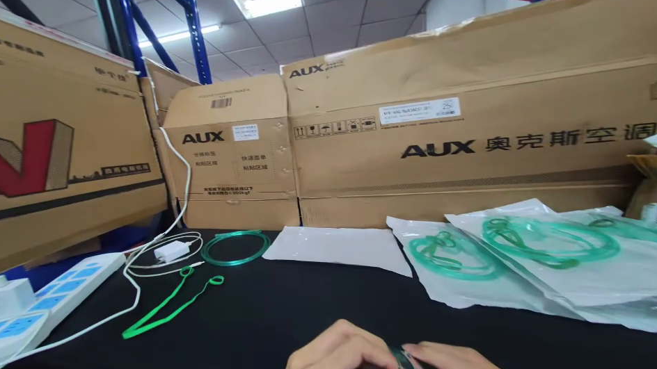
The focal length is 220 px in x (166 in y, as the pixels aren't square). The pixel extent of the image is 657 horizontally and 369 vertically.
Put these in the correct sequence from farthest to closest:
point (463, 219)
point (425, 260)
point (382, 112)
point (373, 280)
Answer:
point (463, 219) → point (382, 112) → point (425, 260) → point (373, 280)

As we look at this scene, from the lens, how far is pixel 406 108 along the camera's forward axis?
0.483 meters

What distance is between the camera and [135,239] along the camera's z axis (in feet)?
1.688

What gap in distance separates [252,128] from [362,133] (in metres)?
0.257

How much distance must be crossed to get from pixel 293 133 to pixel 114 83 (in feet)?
1.474

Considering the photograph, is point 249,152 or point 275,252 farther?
point 249,152

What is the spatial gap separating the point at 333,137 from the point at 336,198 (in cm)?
19.0

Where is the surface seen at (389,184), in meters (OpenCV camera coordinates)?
(0.129, -0.004, 0.530)

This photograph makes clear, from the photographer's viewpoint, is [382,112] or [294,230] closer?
[382,112]

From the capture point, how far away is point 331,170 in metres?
0.524

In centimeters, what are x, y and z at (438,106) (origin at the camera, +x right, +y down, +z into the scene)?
(21.4, -20.7, 47.9)

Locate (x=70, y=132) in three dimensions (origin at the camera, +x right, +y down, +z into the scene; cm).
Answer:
(-48.6, -12.7, 31.2)

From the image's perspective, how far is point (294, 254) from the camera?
1.413 feet

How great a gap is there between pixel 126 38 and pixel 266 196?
0.634 m

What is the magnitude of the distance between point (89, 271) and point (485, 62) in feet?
3.013

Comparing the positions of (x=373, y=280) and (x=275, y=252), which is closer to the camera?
(x=373, y=280)

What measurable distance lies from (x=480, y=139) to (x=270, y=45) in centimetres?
273.0

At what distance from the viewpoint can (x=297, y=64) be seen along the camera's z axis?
49.1cm

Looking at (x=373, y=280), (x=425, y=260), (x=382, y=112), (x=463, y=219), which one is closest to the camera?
(x=373, y=280)

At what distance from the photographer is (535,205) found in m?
0.541

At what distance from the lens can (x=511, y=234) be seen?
477mm

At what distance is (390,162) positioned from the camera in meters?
0.510

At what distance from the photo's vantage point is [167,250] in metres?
0.427
